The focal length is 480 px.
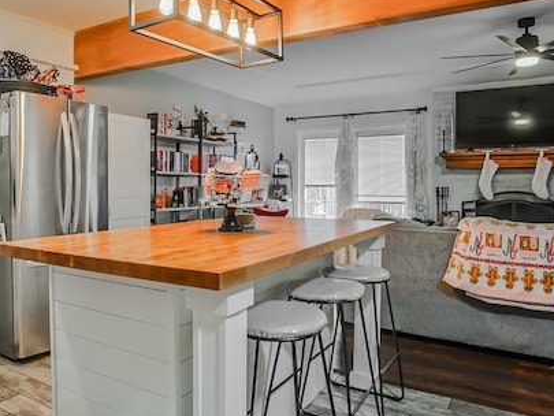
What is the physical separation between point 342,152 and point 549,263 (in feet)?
15.9

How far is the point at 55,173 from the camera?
10.3 feet

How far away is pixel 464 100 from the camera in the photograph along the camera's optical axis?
7058 millimetres

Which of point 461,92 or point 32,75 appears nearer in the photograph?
point 32,75

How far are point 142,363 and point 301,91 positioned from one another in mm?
5813

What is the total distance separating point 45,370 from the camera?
2.94 m

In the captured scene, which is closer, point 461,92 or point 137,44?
point 137,44

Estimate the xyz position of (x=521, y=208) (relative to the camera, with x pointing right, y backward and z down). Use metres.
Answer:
(3.23, -6.87, -0.01)

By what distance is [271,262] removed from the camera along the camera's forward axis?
4.75 ft

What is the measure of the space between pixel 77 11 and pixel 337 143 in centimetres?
525

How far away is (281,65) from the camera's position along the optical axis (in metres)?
5.33

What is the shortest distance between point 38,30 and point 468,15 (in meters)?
3.48

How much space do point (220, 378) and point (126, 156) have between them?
119 inches

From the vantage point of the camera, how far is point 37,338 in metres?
3.12

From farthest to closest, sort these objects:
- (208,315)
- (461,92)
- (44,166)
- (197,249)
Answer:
(461,92)
(44,166)
(197,249)
(208,315)

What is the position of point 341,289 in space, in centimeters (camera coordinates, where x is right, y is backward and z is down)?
(28, -224, 37)

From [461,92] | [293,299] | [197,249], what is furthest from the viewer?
[461,92]

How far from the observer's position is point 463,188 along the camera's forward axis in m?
7.22

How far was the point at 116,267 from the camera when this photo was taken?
137 centimetres

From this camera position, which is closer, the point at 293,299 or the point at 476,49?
the point at 293,299

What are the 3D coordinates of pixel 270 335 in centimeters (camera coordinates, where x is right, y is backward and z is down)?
(-3, -167, 44)

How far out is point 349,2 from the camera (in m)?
2.82

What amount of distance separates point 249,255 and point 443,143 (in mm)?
6355
